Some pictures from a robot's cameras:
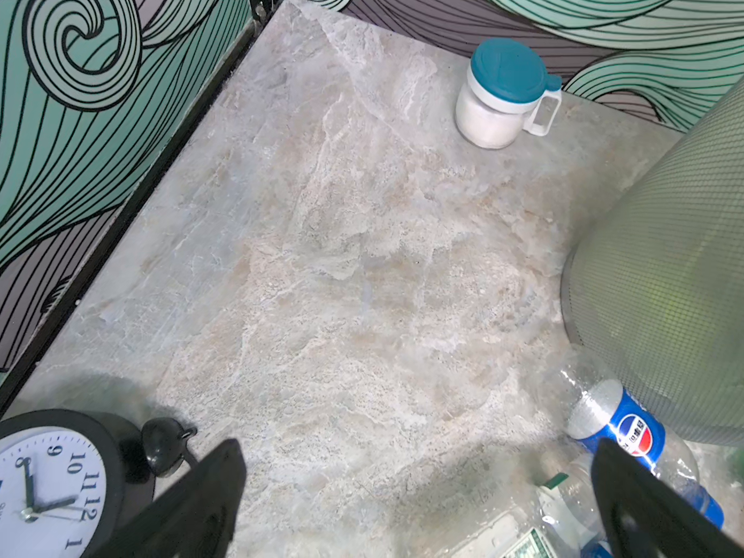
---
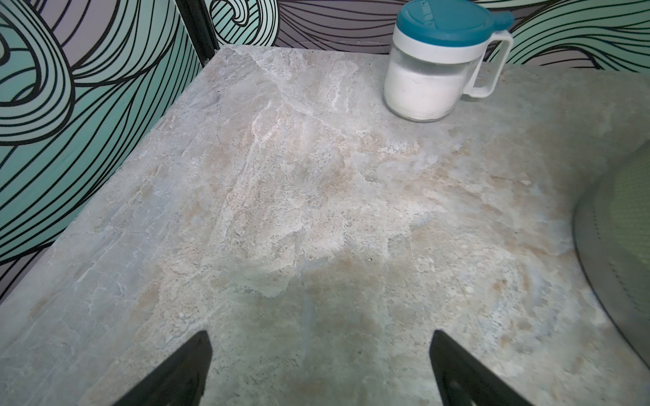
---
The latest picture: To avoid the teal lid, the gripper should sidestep left.
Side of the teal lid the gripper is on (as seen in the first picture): left
